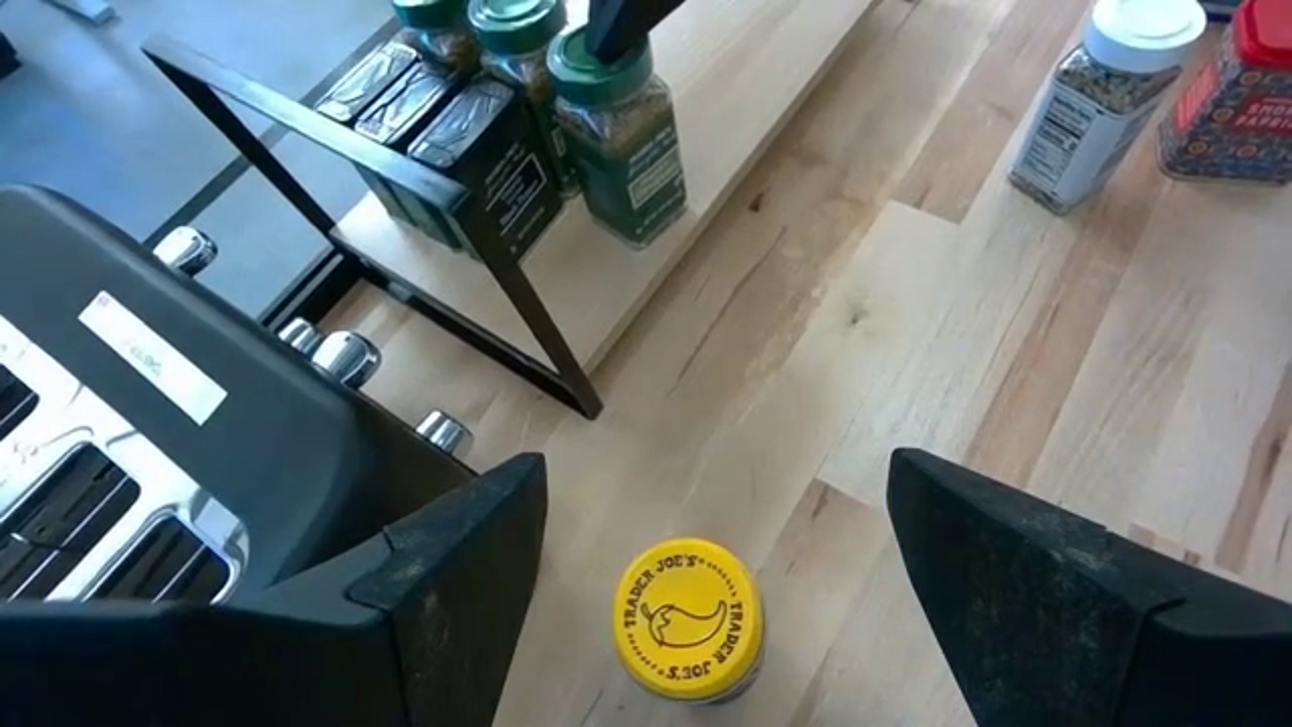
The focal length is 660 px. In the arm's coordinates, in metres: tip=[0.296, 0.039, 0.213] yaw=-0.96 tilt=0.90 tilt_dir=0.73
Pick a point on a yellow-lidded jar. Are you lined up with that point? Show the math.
Yellow-lidded jar: pixel (689, 602)
Where the gripper would land, going straight down: (734, 612)
Gap right in the picture ≈ -0.014 m
Gap up in the picture ≈ 0.004 m
Picture right, in the arm's axes = (cos(yaw), sin(yaw)) = (cos(-0.96), sin(-0.96)) = (0.574, -0.819)
Picture up, in the arm's axes = (-sin(yaw), cos(yaw)) = (0.819, 0.574)
Move = gap right * picture right + gap up * picture up = -0.014 * (0.574, -0.819) + 0.004 * (0.819, 0.574) = (-0.005, 0.014) m
New position = tip + move = (0.296, 0.039) + (-0.005, 0.014) = (0.291, 0.053) m
Length of the move = sqrt((-0.005)^2 + 0.014^2) = 0.015 m
Lined up (within 0.02 m)? 0.015 < 0.02, so yes
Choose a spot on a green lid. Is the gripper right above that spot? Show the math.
Green lid: pixel (594, 83)
Where the gripper would land, going straight down: (734, 612)
Gap right in the picture ≈ -0.043 m
Gap up in the picture ≈ 0.200 m
Picture right, in the arm's axes = (cos(yaw), sin(yaw)) = (cos(-0.96), sin(-0.96)) = (0.574, -0.819)
Picture up, in the arm's axes = (-sin(yaw), cos(yaw)) = (0.819, 0.574)
Move = gap right * picture right + gap up * picture up = -0.043 * (0.574, -0.819) + 0.200 * (0.819, 0.574) = (0.139, 0.150) m
New position = tip + move = (0.296, 0.039) + (0.139, 0.150) = (0.435, 0.189) m
Length of the move = sqrt(0.139^2 + 0.150^2) = 0.205 m
Lined up (within 0.02 m)? 0.205 >= 0.02, so no
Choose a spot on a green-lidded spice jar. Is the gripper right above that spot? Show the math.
Green-lidded spice jar: pixel (441, 37)
Where the gripper would land, going straight down: (734, 612)
Gap right in the picture ≈ -0.127 m
Gap up in the picture ≈ 0.267 m
Picture right, in the arm's axes = (cos(yaw), sin(yaw)) = (cos(-0.96), sin(-0.96)) = (0.574, -0.819)
Picture up, in the arm's axes = (-sin(yaw), cos(yaw)) = (0.819, 0.574)
Move = gap right * picture right + gap up * picture up = -0.127 * (0.574, -0.819) + 0.267 * (0.819, 0.574) = (0.146, 0.257) m
New position = tip + move = (0.296, 0.039) + (0.146, 0.257) = (0.442, 0.296) m
Length of the move = sqrt(0.146^2 + 0.257^2) = 0.296 m
Lined up (within 0.02 m)? 0.296 >= 0.02, so no
